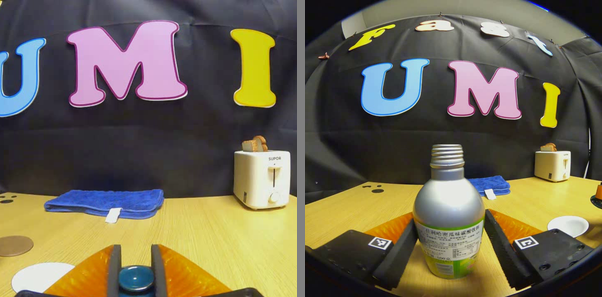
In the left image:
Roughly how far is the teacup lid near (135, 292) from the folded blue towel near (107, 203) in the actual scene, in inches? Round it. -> 21 in
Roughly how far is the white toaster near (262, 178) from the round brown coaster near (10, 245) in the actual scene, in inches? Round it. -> 24 in
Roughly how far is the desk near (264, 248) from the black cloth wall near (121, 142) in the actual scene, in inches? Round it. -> 22 in
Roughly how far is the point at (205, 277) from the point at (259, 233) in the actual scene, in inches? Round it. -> 14 in
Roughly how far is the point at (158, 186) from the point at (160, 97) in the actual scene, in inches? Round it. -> 14 in
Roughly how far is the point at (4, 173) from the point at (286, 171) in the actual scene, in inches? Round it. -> 41 in
